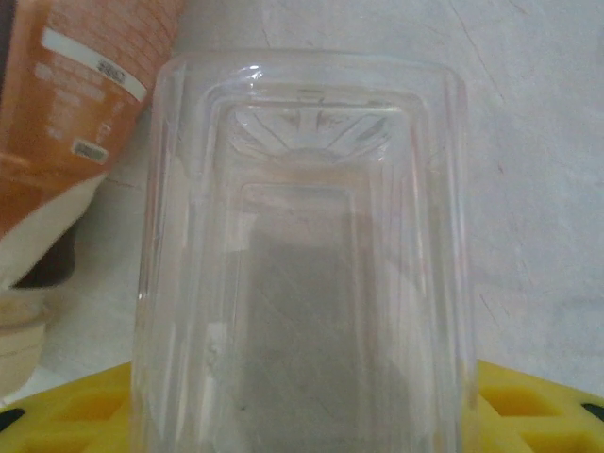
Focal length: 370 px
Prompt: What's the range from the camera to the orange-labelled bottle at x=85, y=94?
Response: I'd estimate 7.5 cm.

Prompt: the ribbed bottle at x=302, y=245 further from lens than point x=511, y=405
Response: yes

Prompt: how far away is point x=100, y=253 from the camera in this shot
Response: It's roughly 10.8 cm from the lens.

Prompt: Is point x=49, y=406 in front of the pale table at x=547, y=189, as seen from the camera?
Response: yes

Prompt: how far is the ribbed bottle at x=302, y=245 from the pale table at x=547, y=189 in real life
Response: It comes to 8.0 cm.

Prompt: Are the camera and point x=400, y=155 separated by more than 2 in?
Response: yes

